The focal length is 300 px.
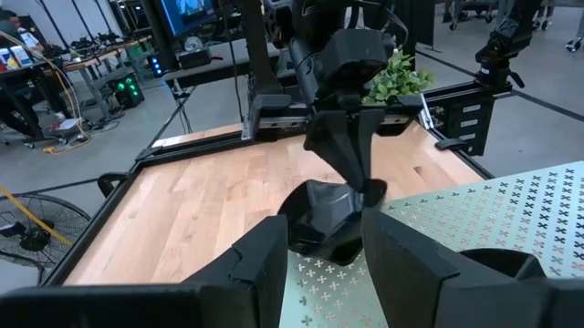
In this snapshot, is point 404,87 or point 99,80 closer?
point 404,87

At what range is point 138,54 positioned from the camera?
5.425 m

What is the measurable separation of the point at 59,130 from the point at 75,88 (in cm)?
88.7

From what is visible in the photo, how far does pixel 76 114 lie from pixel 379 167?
5235 millimetres

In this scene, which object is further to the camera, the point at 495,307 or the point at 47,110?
the point at 47,110

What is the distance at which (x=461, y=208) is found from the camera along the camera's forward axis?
27.1 cm

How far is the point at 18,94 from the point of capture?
148.31 inches

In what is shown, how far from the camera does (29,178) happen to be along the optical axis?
3232mm

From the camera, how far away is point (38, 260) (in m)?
1.628

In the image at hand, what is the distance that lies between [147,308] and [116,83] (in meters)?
5.811

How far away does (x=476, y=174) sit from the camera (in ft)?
1.700

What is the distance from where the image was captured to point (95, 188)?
8.958 feet

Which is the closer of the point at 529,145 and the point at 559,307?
the point at 559,307

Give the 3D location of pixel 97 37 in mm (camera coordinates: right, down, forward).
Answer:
(-3175, -2109, 4730)

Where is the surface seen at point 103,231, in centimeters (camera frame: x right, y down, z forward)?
(-37.9, 12.7, 58.2)

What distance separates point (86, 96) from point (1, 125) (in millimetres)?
1205

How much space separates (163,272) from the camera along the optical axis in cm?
46.0
